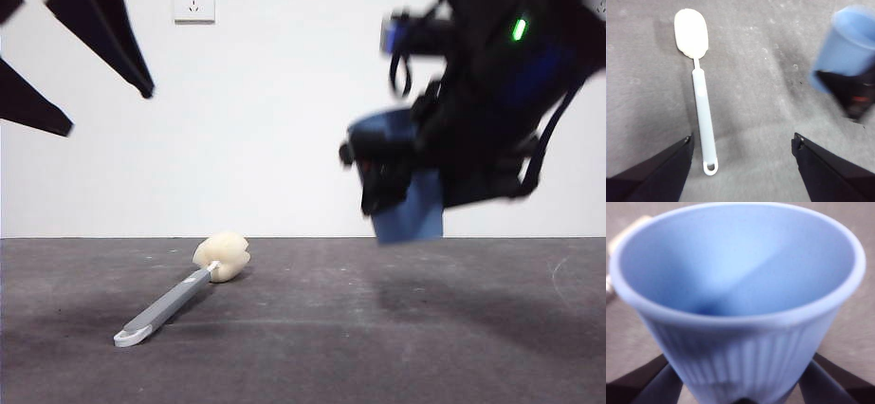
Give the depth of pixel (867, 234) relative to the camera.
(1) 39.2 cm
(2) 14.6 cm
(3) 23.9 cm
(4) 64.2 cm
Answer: 1
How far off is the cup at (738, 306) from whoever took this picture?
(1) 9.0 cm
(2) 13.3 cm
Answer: 2
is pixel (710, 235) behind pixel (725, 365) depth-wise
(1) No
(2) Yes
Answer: 2
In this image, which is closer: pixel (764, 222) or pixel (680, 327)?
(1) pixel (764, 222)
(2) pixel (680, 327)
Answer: 2
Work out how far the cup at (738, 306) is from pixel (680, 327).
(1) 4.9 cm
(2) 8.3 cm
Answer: 2
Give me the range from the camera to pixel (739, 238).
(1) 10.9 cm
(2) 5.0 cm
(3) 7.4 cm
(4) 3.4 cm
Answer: 1
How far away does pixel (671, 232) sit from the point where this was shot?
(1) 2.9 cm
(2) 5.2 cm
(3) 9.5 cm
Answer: 3
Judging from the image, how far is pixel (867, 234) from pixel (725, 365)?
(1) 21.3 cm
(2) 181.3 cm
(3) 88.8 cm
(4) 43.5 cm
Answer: 4
